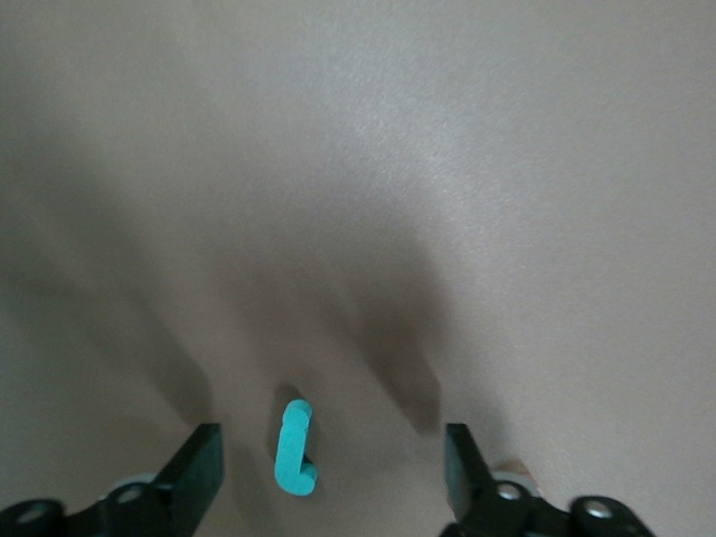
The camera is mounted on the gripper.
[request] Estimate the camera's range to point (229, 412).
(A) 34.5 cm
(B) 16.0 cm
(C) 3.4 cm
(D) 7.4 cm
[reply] B
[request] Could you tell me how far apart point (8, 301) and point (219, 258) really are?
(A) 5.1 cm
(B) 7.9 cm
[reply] B
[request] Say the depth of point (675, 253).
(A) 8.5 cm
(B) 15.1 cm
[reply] B
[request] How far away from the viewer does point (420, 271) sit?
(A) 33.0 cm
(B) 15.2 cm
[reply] B
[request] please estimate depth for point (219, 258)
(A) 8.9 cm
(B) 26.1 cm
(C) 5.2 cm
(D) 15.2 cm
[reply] D
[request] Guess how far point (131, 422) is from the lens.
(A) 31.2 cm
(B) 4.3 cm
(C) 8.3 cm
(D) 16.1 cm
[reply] D
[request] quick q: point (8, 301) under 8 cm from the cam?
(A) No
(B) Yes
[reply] A
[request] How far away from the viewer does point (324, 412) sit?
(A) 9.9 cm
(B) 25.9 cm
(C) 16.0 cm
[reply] C
